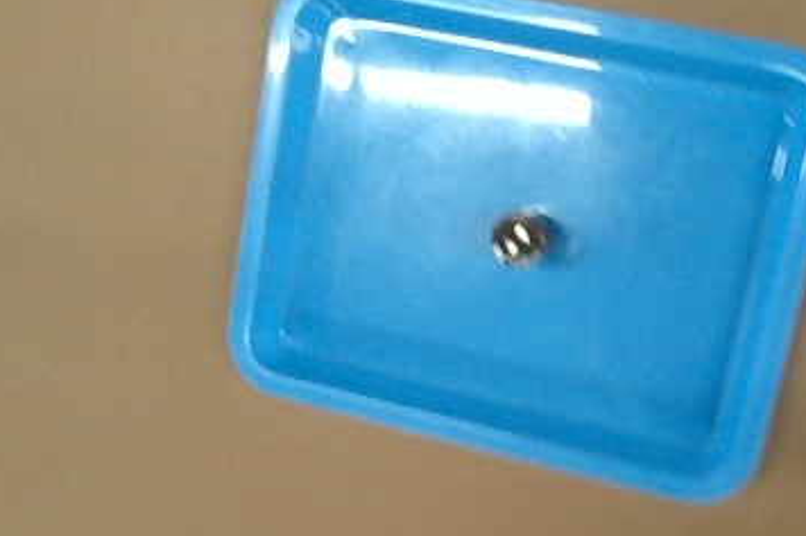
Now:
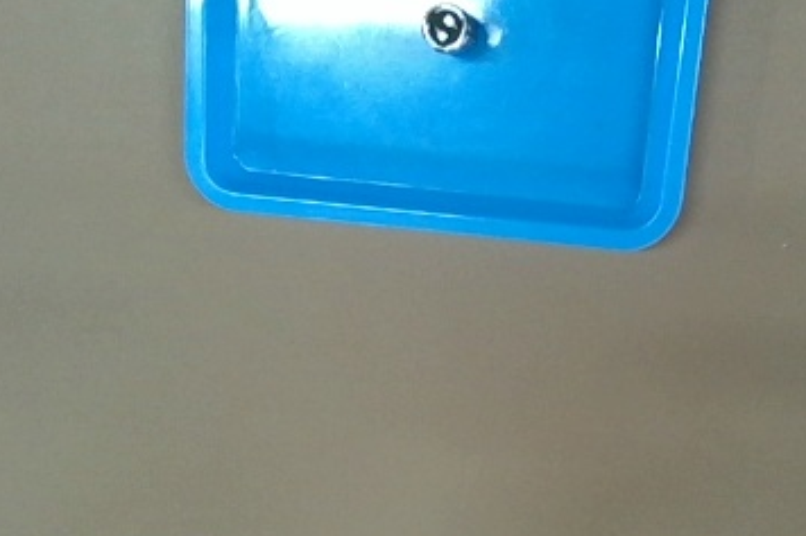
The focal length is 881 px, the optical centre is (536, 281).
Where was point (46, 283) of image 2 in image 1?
[70, 433]
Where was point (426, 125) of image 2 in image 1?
[487, 329]
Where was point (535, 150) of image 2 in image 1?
[602, 372]
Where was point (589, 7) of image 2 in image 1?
[680, 228]
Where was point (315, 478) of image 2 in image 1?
out of view
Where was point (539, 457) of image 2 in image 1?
out of view
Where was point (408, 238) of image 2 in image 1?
[452, 445]
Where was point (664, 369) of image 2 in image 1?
out of view
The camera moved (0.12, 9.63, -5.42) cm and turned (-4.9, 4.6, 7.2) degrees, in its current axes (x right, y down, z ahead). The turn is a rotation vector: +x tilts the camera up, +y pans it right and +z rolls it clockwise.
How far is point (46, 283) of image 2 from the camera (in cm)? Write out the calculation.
In image 1: (70, 433)
Lens distortion: small
Corrected for the turn = (70, 433) rotated by (4.9, -4.6, -7.2) degrees = (2, 425)
Disparity in y = 425 - 283 = 142 px
Pixels from centre = 425 - 281 = 144 px
Depth = (focal length · move down - pixels from centre · move ahead) / disparity = (881 · 9.63 - 144 · (-5.42)) / 142 = (8484.03 - (-780.48)) / 142 = 9264.51 / 142 = 65.2 cm
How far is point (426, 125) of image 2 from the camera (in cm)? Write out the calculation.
In image 1: (487, 329)
Lens distortion: small
Corrected for the turn = (487, 329) rotated by (4.9, -4.6, -7.2) degrees = (418, 264)
Disparity in y = 264 - 125 = 139 px
Pixels from centre = 264 - 281 = -17 px
Depth = (focal length · move down - pixels from centre · move ahead) / disparity = (881 · 9.63 - (-17) · (-5.42)) / 139 = (8484.03 - 92.14) / 139 = 8391.89 / 139 = 60.4 cm
